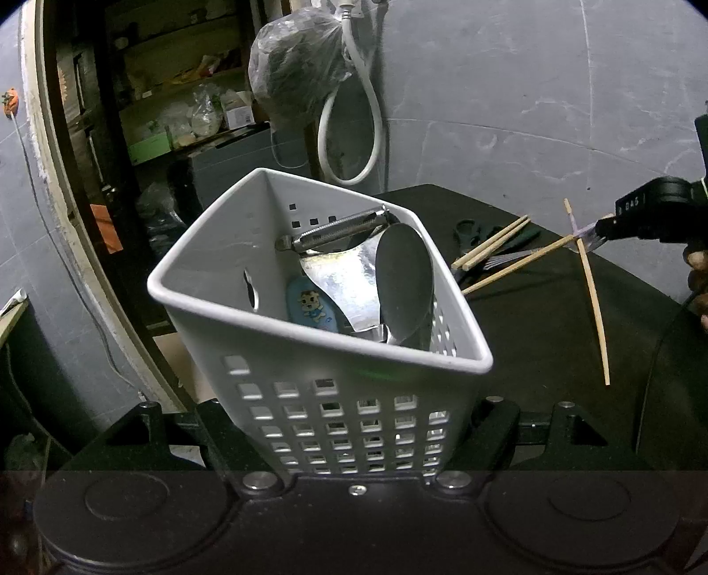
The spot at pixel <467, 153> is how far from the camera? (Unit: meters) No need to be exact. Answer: 0.56 m
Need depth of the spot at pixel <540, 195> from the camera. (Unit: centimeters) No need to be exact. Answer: 45 cm
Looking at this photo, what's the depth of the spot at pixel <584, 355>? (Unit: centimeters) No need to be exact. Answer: 25 cm
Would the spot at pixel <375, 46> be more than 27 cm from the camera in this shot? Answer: Yes
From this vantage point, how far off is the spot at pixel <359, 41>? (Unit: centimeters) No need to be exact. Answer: 65 cm
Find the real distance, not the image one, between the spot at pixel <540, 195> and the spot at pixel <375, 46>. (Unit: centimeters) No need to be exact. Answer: 56 cm
